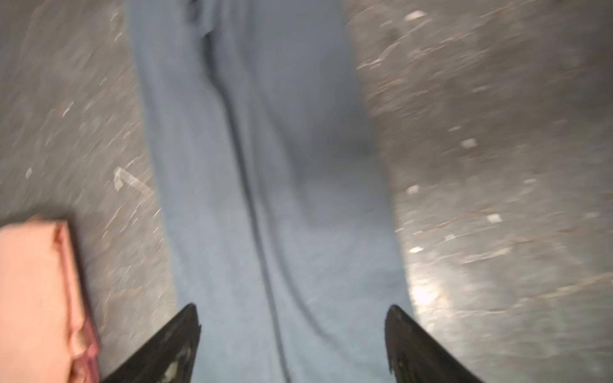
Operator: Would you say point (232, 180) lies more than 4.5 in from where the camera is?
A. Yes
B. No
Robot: A.
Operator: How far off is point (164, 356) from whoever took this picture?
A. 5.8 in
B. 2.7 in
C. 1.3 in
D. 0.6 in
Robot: B.
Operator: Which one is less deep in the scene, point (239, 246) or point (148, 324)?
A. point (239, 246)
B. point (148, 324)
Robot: A.
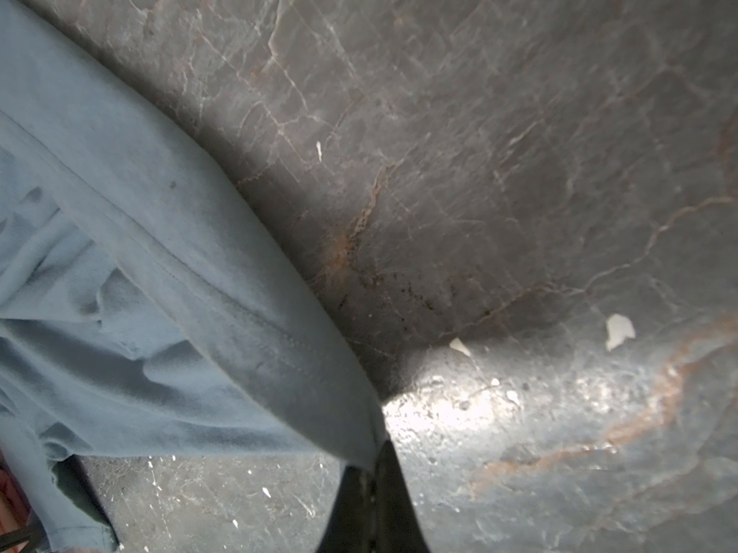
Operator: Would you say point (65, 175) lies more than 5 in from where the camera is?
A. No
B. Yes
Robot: B.
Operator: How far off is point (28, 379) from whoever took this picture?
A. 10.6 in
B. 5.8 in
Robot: A.
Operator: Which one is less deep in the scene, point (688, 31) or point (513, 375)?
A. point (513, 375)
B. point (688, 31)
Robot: B.
